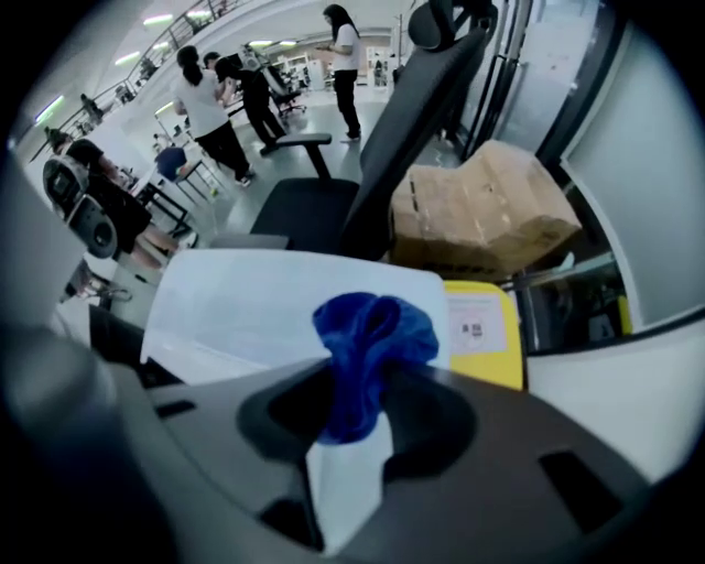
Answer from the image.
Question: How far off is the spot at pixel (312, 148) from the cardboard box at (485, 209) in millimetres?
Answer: 771

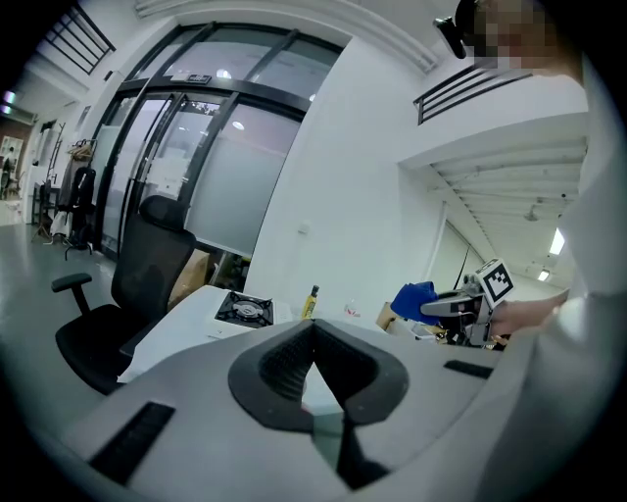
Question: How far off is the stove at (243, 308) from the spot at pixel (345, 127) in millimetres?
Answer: 1802

